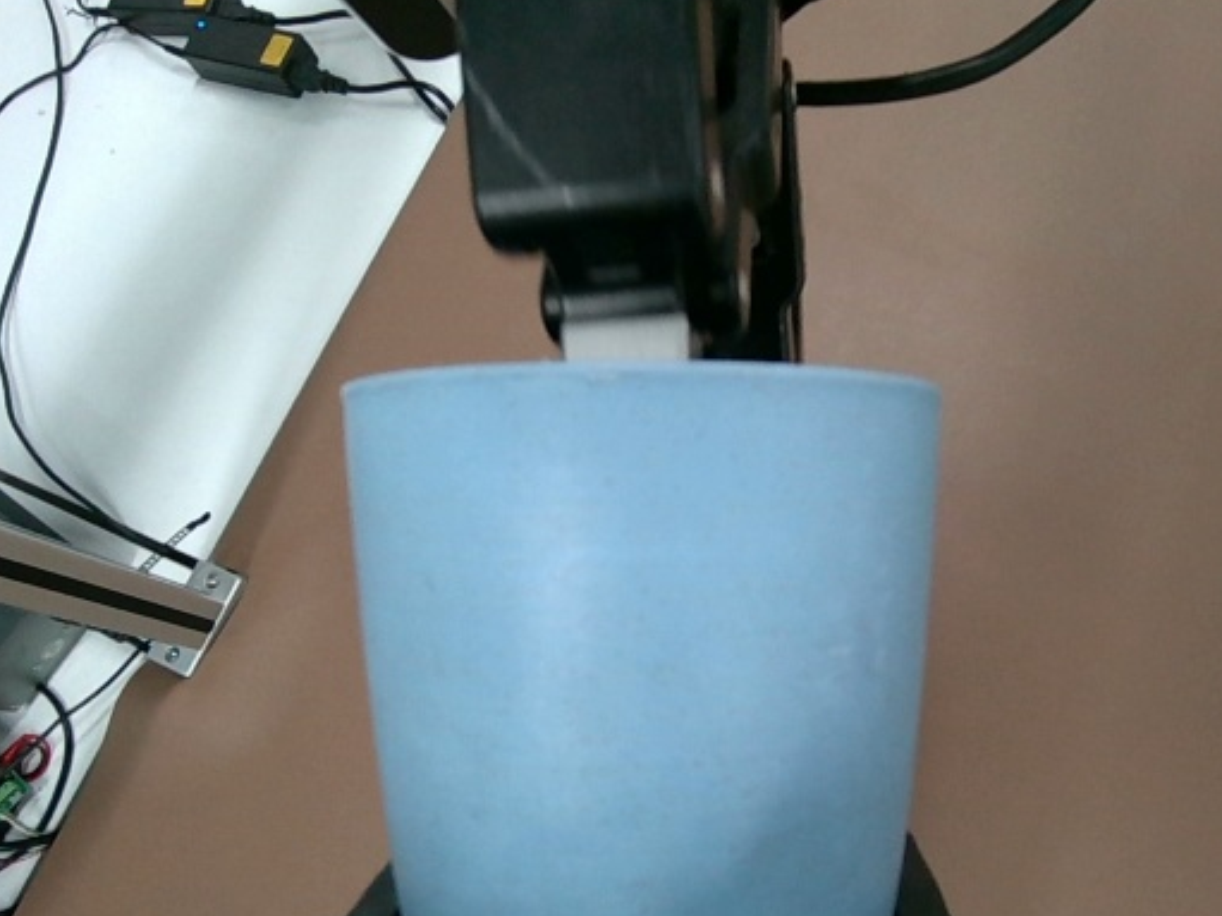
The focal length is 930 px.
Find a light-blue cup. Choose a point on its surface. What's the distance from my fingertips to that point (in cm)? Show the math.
Where the fingertips would meet: at (662, 903), depth ≈ 16.4 cm
Light-blue cup: at (646, 577), depth ≈ 9.2 cm
Ahead = object depth − fingertip depth = 9.2 − 16.4 = -7.2 cm
Right of the fingertips ≈ 0.3 cm
Down from the fingertips ≈ -6.0 cm
Straight-line distance = √(ahead² + right² + down²) = √((-7.2)² + 0.3² + (-6.0)²) = 9.4 cm
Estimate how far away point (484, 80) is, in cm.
9.8
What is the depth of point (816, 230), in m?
0.685
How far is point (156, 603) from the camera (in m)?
0.610
